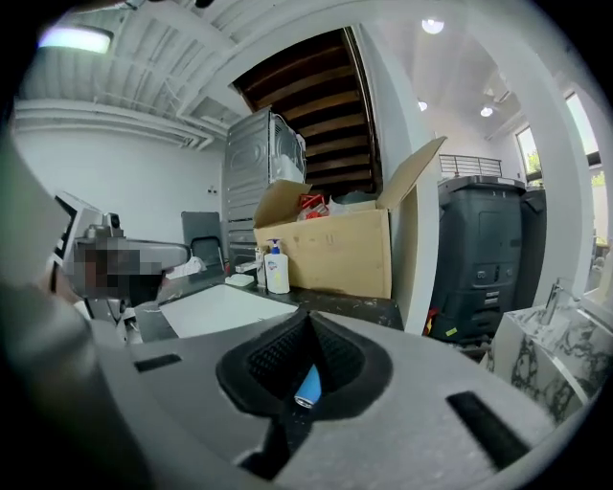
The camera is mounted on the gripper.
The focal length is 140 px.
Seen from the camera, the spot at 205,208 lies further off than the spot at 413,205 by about 5.2 ft.
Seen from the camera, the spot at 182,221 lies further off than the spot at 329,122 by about 1.0 ft.
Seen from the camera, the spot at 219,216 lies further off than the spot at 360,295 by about 6.1 ft.
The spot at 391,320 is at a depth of 1.0 ft.
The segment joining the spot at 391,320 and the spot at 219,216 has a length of 9.0 ft.
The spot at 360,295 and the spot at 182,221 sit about 8.0 ft from each other.
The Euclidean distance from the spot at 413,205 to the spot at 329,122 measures 5.1 ft.
